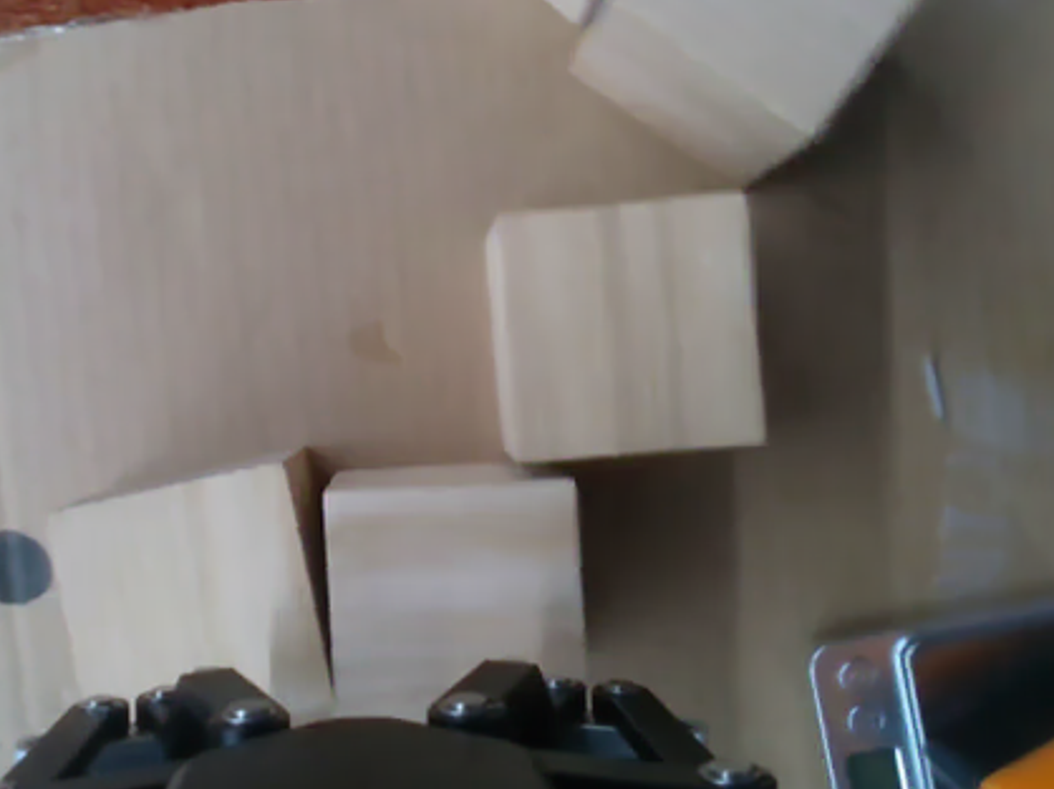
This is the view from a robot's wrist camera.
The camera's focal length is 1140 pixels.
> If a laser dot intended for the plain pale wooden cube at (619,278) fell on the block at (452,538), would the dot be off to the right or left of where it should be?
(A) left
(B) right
A
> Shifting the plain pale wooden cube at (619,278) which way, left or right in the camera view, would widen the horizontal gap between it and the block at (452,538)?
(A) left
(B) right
B
